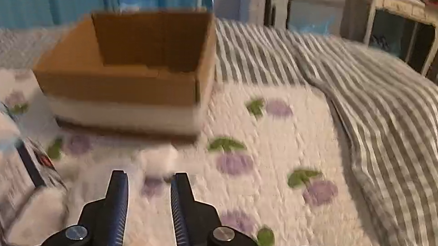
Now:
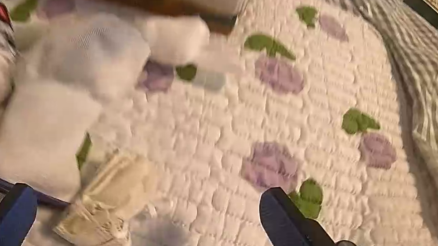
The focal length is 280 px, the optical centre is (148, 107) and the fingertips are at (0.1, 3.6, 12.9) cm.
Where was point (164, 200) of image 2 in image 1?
out of view
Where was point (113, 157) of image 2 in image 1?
[134, 240]
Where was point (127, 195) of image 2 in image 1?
out of view
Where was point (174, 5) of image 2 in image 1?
[154, 135]
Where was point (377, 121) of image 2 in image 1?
[320, 170]
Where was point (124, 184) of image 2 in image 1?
out of view
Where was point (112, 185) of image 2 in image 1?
out of view
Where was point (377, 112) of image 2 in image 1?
[319, 163]
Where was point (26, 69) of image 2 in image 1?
[74, 198]
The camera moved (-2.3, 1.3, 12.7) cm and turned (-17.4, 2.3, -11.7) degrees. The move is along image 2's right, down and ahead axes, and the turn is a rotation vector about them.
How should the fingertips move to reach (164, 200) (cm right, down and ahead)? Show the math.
Same point in image 1: out of view, so can't triangulate
Depth: about 15.7 cm
Right of the camera: about 0.9 cm
Down from the camera: about 5.4 cm
Offset = (right, down, depth) - fingertips = (0.9, 5.4, 15.7) - (0.1, 3.6, 12.9) = (0.8, 1.8, 2.8) cm
Would the fingertips close on that exact spot? no
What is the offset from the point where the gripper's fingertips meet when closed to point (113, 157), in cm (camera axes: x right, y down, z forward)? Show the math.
Same point in image 1: (134, 240)
Lens distortion: too large to triangulate
Depth: about 14.0 cm
Right of the camera = (x - centre x) * depth / focal length = (113 - 148) * 14.0 / 280 = -1.8 cm
Down from the camera = (y - centre y) * depth / focal length = (157 - 107) * 14.0 / 280 = 2.5 cm
Offset = (right, down, depth) - fingertips = (-1.8, 2.5, 14.0) - (0.1, 3.6, 12.9) = (-1.9, -1.1, 1.1) cm
Would the fingertips close on that exact spot? maybe
